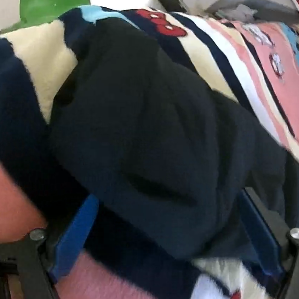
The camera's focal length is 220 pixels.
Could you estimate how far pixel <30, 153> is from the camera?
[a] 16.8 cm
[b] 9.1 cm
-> b
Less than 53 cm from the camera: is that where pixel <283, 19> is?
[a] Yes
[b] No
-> b
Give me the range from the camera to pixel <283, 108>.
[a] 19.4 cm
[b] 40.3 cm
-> b
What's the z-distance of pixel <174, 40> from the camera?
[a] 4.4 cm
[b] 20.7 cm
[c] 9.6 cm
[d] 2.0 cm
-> b
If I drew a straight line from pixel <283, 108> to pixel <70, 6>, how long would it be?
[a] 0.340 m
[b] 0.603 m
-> b
